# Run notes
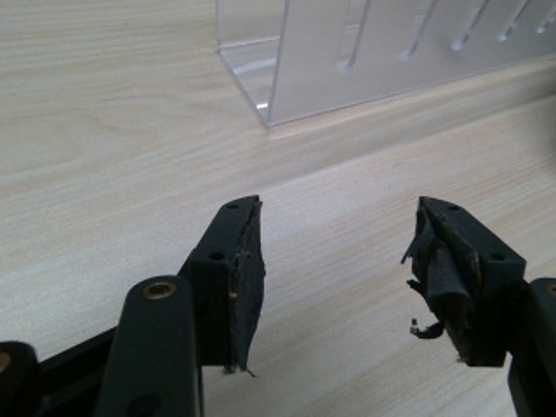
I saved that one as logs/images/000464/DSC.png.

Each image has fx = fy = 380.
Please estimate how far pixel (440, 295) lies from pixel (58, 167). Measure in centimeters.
15.4cm

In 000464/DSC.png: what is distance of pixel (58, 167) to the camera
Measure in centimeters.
16.1cm

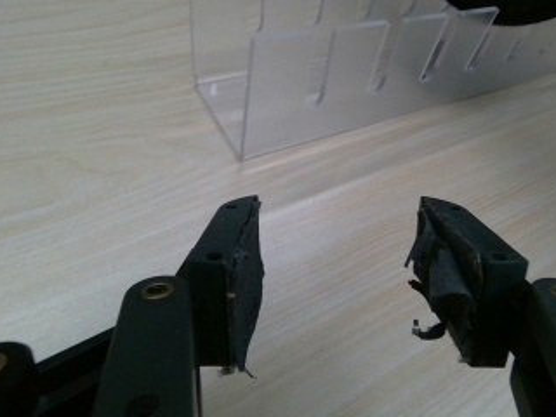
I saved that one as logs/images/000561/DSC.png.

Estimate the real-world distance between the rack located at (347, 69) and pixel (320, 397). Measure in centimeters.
14.2cm

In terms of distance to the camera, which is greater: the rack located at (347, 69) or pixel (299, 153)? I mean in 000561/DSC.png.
pixel (299, 153)

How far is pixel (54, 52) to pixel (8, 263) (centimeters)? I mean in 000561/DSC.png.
13.4cm

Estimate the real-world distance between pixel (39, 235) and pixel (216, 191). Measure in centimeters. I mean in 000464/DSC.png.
6.7cm

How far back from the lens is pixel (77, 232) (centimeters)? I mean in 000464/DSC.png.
14.7cm

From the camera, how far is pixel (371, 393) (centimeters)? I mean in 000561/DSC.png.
13.9cm

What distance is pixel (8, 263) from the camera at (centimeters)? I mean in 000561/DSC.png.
15.1cm

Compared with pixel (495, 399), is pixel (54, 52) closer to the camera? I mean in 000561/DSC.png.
no

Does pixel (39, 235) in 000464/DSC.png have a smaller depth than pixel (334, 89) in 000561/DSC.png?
yes

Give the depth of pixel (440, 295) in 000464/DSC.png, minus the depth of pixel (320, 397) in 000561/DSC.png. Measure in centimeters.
-5.9cm

